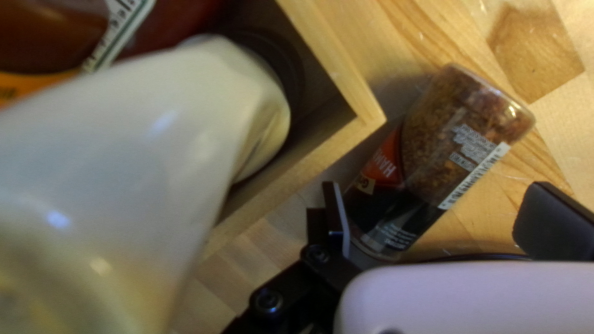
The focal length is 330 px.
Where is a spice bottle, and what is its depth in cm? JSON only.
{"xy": [465, 123], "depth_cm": 12.8}
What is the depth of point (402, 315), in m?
0.070
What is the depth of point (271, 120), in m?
0.097
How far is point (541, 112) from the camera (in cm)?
16.2
